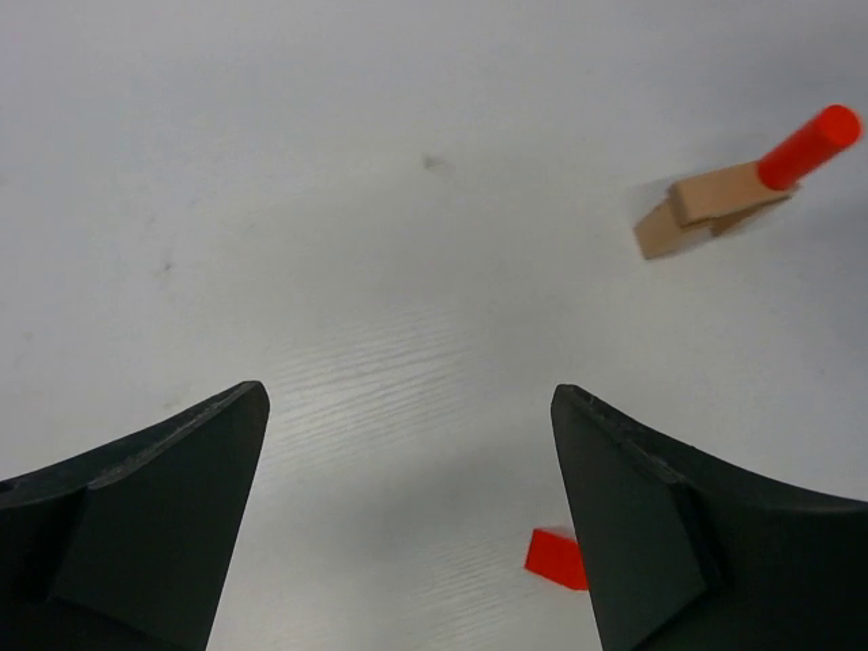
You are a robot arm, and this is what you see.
<question>If the gripper moves right in the camera's view, relative to the block at (697, 210) is it heading toward it or away from it?</question>
<answer>toward it</answer>
<question>Would you need to add to the block at (697, 210)'s x-coordinate to reach the centre's x?</question>
<answer>no</answer>
<question>If this photo were printed on thin paper and viewed from the back against a light, which side would the cylinder at (810, 147) be on, right or left?</question>
<answer>left</answer>
